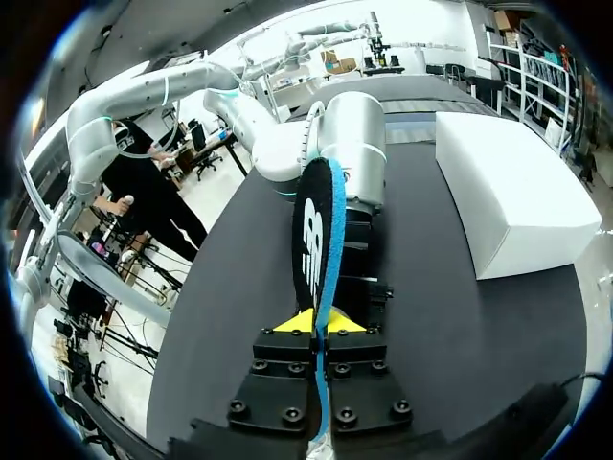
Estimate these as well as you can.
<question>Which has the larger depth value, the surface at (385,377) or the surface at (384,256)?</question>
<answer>the surface at (384,256)</answer>
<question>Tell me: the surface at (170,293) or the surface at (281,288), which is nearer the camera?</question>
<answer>the surface at (281,288)</answer>
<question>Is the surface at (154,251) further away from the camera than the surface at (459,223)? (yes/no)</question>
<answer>yes</answer>
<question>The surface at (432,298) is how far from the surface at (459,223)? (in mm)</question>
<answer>about 168 mm</answer>
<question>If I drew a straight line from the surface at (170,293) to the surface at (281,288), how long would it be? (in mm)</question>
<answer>about 1918 mm</answer>
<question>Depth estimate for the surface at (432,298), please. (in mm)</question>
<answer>about 269 mm</answer>
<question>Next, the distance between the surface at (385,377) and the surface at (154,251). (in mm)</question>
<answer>about 3347 mm</answer>
